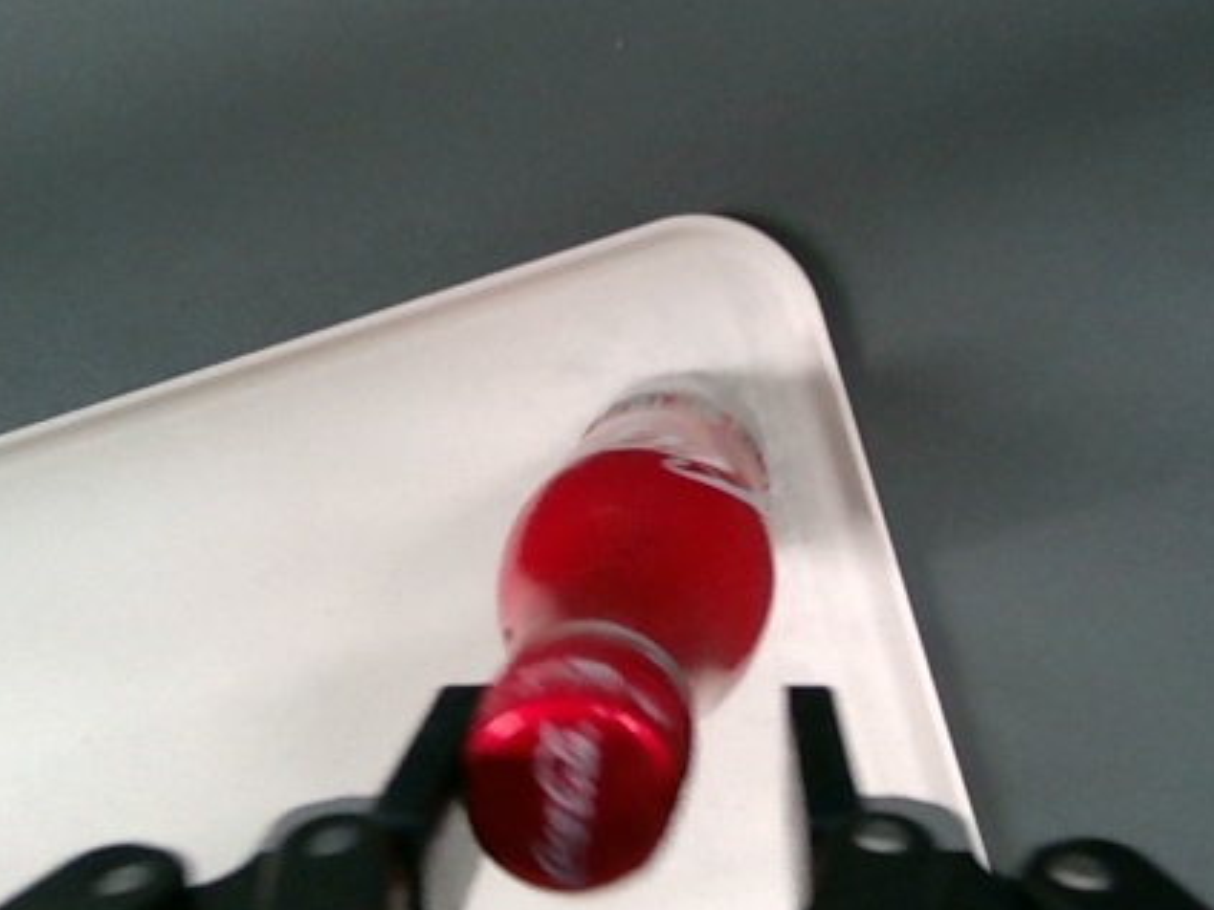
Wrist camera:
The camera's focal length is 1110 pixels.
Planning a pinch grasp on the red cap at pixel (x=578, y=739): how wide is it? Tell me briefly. Just about 2.4 cm.
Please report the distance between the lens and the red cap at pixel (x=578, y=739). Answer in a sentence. It's roughly 11.6 cm from the lens.
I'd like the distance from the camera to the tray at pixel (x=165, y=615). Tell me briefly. 33.3 cm or so.
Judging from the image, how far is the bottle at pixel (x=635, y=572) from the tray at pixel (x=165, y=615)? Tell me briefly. Approximately 23.3 cm.
